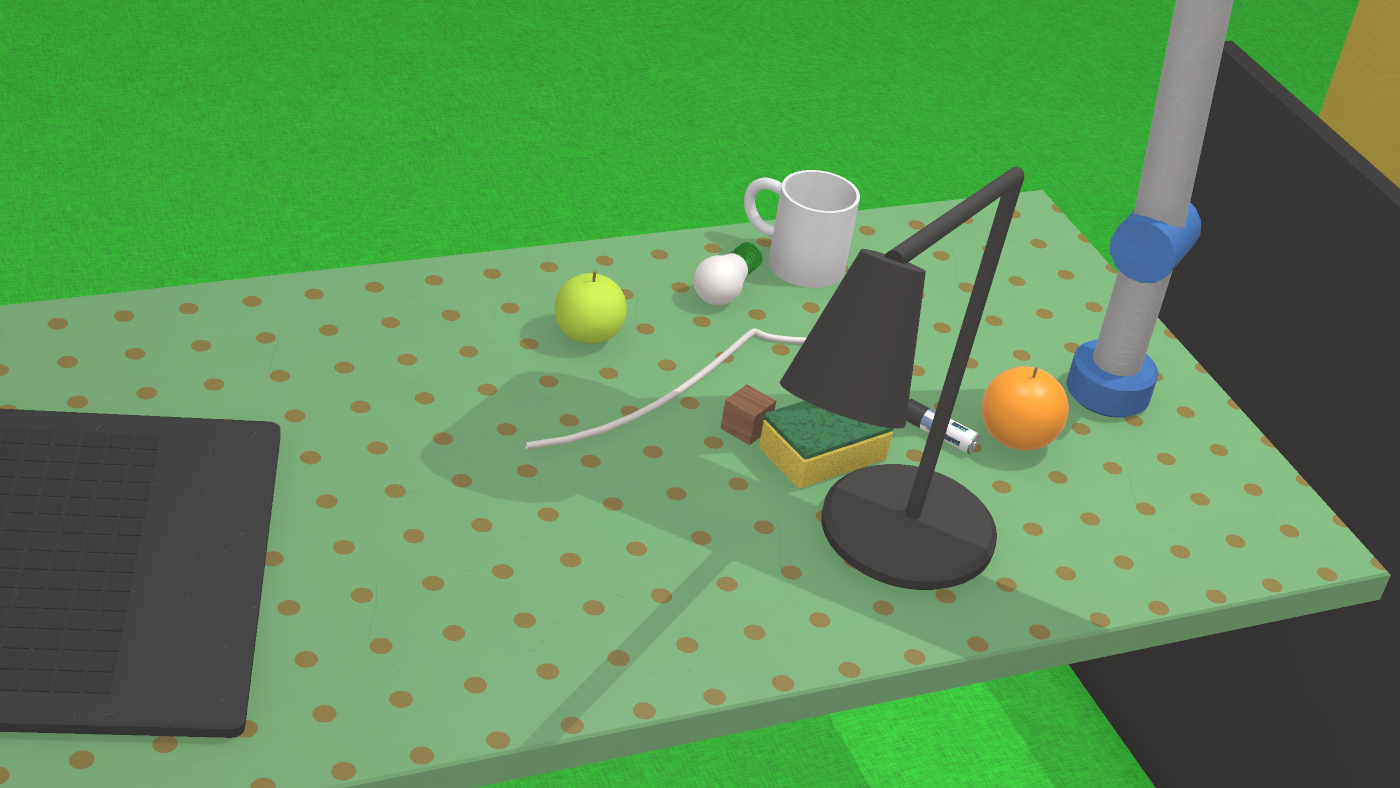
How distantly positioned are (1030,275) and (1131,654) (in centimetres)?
57.7

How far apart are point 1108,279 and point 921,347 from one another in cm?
23.1

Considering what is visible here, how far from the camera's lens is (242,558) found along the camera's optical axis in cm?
146.0

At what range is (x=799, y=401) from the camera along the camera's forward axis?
5.596 feet

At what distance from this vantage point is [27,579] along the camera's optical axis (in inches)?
55.73

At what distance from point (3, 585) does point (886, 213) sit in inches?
35.25

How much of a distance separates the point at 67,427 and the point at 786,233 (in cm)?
63.0

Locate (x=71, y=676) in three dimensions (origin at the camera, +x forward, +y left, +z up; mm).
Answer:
(1351, 407, -183)

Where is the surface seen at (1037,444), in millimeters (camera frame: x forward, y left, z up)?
(1666, -269, -40)

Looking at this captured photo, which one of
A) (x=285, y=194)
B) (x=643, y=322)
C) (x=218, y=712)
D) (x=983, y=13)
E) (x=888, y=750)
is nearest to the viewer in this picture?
(x=218, y=712)

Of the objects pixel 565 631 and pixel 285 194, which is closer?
pixel 565 631

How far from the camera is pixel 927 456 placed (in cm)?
155.3

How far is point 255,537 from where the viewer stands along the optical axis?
147.8 centimetres

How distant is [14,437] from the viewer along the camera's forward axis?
1.529 meters

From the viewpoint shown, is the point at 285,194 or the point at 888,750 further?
the point at 285,194

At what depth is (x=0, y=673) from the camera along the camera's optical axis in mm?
1346

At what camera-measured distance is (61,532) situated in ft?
4.781
